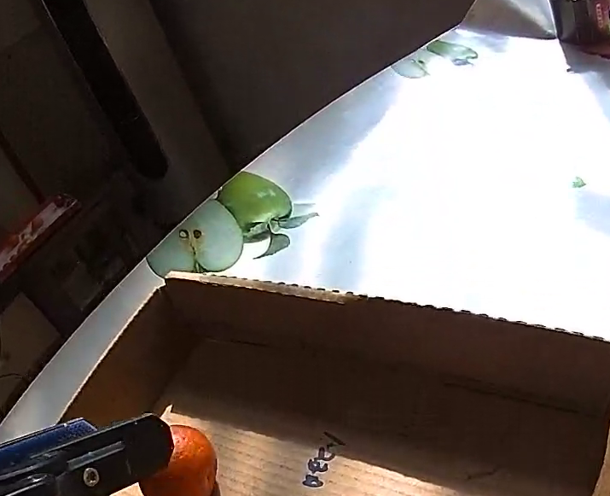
The surface at (103, 129) has a depth from the camera of 178.2 cm.
The vector from the surface at (75, 363) to the surface at (183, 233) has a length of 9.5 cm.
When the surface at (75, 363) and the surface at (143, 164) are compared by camera distance, the farther is the surface at (143, 164).
The vector from the surface at (200, 393) to the surface at (143, 164) has a length of 172.5 cm.
